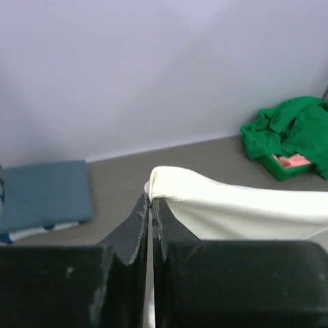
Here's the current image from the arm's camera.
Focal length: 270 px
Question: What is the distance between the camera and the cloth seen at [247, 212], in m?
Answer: 0.175 meters

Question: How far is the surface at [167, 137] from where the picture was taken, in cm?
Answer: 95.1 centimeters

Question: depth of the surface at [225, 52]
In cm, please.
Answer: 79.3 centimeters

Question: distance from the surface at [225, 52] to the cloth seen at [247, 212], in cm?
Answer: 72.7 centimeters

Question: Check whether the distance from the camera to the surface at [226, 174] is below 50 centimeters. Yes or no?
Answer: No

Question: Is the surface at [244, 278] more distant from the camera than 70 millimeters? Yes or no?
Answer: No

